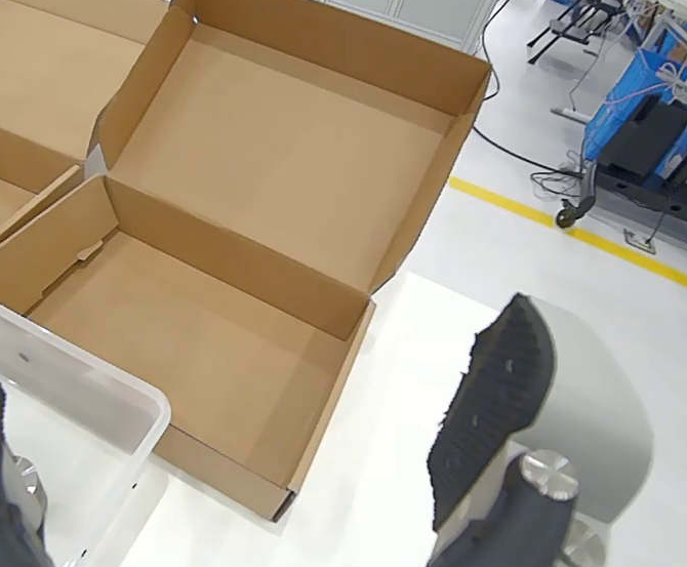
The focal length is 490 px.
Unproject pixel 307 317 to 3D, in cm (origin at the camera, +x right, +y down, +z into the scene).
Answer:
(-4.0, 3.5, 51.7)

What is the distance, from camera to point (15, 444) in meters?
0.34

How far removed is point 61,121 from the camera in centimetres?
50.5

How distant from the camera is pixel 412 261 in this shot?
1.58 m

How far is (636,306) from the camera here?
177.5cm

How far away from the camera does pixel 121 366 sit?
0.42m

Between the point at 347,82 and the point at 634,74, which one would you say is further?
the point at 634,74

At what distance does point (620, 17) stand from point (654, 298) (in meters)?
2.89

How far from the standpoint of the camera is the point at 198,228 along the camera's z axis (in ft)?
1.60

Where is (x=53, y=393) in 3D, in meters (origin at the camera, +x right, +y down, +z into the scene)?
(-0.235, 0.090, 0.360)

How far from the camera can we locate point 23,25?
55.8 centimetres

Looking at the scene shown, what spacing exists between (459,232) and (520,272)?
0.23 metres

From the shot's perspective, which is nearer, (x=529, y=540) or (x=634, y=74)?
(x=529, y=540)

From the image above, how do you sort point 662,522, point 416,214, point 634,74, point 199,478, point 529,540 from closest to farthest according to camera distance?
point 529,540
point 199,478
point 416,214
point 662,522
point 634,74

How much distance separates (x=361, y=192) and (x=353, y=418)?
21.7cm

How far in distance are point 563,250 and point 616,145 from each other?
2.017 ft

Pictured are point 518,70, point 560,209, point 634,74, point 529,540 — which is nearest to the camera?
point 529,540

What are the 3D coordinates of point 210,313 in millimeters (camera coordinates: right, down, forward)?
(-136, 30, 488)

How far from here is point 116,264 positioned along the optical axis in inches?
19.19

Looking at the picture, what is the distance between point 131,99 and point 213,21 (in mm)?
132

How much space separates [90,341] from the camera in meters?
0.42

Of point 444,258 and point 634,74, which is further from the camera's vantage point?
point 634,74

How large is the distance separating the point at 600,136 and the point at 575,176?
0.22m
